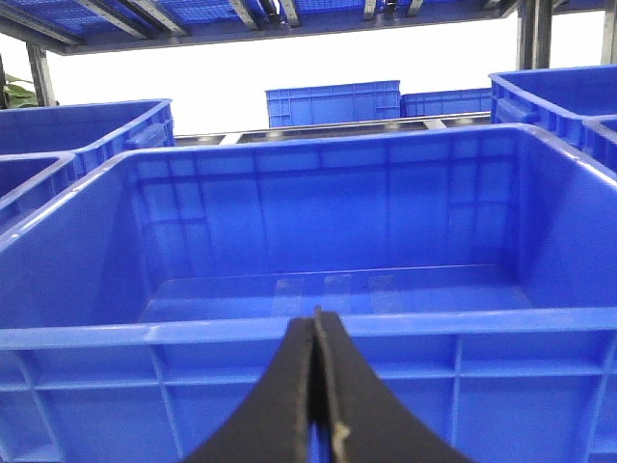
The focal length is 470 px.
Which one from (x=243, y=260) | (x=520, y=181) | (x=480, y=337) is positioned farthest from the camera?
(x=243, y=260)

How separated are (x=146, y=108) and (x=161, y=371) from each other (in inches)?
26.87

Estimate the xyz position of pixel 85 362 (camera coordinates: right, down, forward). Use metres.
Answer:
(-0.104, 0.067, 0.226)

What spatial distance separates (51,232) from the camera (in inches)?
14.43

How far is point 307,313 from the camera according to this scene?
19.40 inches

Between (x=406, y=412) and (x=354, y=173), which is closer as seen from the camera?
(x=406, y=412)

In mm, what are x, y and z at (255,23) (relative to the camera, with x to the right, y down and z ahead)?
(-207, -821, 1992)

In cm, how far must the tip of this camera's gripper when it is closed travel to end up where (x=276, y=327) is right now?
10.3

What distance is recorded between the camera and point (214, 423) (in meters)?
0.239

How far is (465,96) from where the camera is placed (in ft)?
6.000

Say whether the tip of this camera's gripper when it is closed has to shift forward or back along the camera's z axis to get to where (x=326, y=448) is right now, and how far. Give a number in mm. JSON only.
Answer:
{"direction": "back", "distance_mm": 27}

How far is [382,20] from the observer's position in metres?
2.017

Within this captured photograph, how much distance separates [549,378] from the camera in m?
0.218

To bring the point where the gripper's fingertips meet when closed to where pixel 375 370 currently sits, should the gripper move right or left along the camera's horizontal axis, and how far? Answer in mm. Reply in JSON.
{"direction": "right", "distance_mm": 29}

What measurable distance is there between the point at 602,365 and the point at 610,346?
1.1cm

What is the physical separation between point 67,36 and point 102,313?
78.12 inches

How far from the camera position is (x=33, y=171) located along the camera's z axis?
524 millimetres

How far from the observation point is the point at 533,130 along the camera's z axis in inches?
18.03

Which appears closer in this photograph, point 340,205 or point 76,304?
point 76,304

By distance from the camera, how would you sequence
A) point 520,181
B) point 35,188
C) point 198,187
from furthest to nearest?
point 198,187
point 520,181
point 35,188

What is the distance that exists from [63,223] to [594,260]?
0.408 m

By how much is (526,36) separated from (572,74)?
1.246m

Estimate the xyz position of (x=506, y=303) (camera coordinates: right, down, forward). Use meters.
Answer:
(0.201, 0.083, 0.477)

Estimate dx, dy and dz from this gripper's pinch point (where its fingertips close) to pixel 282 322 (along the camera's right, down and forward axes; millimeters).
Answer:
(-13, 15, 103)

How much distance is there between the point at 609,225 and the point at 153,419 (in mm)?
315

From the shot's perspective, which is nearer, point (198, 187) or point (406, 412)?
point (406, 412)

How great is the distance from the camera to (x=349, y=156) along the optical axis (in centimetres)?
49.5
